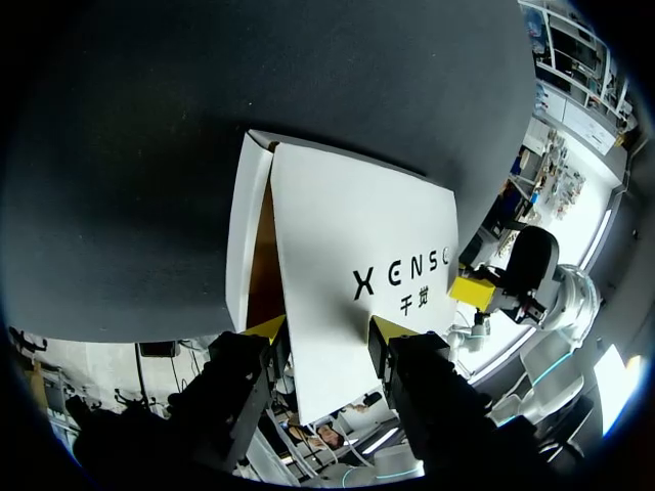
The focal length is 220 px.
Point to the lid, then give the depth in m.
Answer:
(358,235), 0.119 m

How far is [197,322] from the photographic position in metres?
0.170

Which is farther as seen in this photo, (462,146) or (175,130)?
(462,146)

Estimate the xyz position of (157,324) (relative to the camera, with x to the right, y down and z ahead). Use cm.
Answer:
(-15.9, 7.8, 14.1)

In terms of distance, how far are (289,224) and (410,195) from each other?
103mm

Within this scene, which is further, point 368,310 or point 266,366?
point 368,310

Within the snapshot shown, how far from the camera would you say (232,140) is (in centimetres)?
10.1

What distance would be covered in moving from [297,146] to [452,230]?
0.205 meters

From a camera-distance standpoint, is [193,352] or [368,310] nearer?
[368,310]

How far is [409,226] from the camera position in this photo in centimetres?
15.4

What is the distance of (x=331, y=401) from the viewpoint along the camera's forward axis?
11.4cm

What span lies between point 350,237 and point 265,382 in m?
0.082

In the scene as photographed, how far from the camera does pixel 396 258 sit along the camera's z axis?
14.4 centimetres

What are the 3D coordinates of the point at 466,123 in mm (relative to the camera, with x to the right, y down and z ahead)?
(170, -146, 200)

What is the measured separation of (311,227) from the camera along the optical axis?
0.326 ft

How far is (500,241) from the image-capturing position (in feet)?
9.718

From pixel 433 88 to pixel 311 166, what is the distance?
0.154 metres

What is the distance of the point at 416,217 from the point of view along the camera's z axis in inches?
6.28
